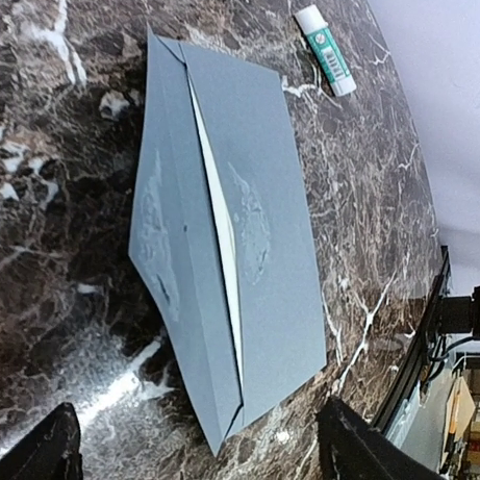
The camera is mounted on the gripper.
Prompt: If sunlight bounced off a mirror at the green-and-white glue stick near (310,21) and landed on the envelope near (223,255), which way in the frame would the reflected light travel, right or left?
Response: left

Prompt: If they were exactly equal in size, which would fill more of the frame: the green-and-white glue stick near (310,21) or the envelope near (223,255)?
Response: the envelope

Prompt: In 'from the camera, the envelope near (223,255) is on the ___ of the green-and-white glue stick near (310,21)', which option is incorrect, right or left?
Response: right

